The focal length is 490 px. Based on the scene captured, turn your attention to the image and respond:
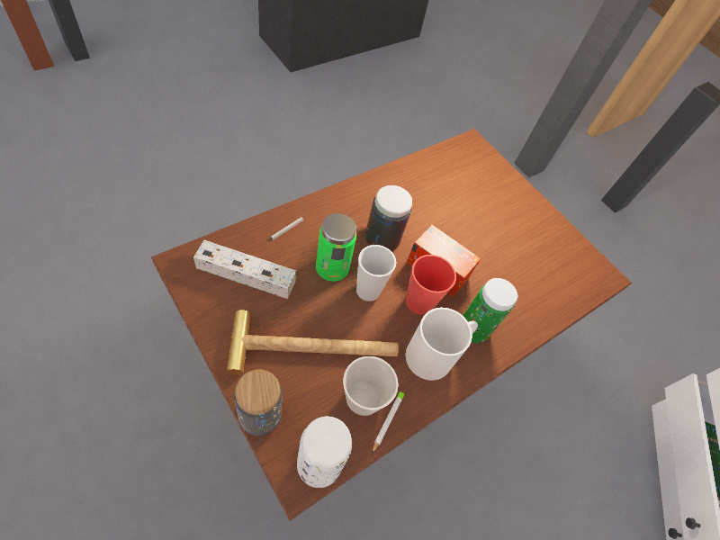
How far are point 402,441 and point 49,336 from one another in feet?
4.047

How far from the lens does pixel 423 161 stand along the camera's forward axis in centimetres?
117.2

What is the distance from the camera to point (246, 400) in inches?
27.01

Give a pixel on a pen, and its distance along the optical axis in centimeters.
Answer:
(388, 421), 81.2 centimeters

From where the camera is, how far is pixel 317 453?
63.4 cm

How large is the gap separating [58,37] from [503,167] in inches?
85.94

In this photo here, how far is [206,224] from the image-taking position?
1.800 metres

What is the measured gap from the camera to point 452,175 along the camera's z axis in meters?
1.159

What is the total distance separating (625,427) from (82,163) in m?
2.154

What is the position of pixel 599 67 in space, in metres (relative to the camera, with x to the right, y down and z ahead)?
(0.845, -0.712, 1.725)

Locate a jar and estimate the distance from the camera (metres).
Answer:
[389, 217], 0.918 metres

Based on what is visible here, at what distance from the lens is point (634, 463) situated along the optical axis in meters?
1.538

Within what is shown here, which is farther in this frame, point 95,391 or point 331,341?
point 95,391

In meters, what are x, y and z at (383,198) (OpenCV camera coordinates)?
(0.045, -0.134, 0.920)

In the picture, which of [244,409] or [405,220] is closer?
[244,409]

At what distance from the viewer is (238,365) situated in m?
0.812

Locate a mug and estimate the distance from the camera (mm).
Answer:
(444, 338), 900 mm

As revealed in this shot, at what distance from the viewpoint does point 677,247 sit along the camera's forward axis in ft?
6.795

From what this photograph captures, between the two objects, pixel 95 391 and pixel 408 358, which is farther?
pixel 95 391

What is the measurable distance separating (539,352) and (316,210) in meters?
1.060
